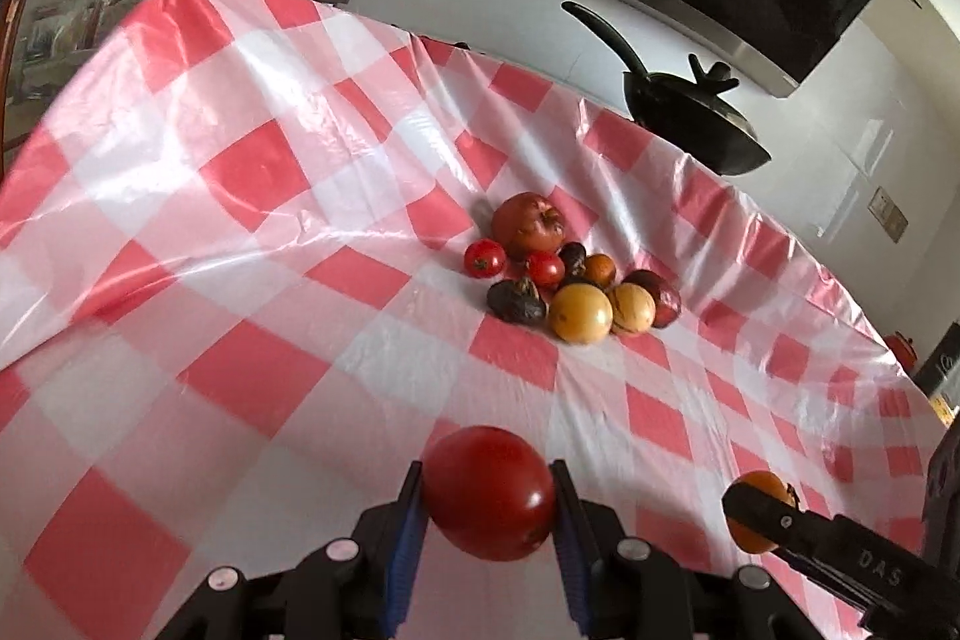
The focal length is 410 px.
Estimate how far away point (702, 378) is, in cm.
36.6
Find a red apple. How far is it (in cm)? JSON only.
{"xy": [526, 224], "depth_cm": 33.3}
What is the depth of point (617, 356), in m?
0.316
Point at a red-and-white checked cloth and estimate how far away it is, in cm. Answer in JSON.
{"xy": [228, 315], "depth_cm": 18.0}
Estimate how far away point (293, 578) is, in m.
0.067
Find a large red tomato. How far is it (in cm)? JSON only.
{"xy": [486, 482], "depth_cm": 9.7}
